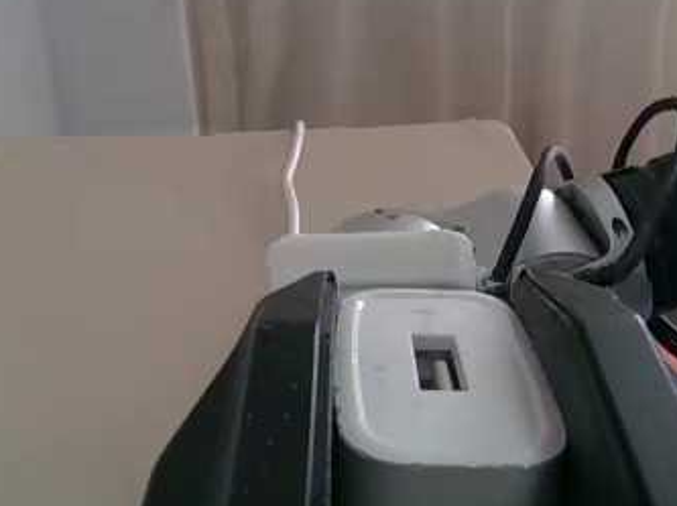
Find the distance between the white charger seen at [446, 399] and the camera.

Around 0.08 m.

Pixel [519, 287] is less than 0.05 m from camera, true?

no

what depth is pixel [391, 435] at

The camera is 0.07 m from pixel [391, 435].

Along the viewing direction, how far away is pixel [373, 421]?

That's 0.07 m.

am i right that pixel [549, 435] is further from camera than pixel [596, 185]

no

Checking: how far is pixel [255, 417] from my camera right now?

Close to 0.07 m.

Say the depth of pixel [330, 281].

Pixel [330, 281] sits about 0.10 m away.

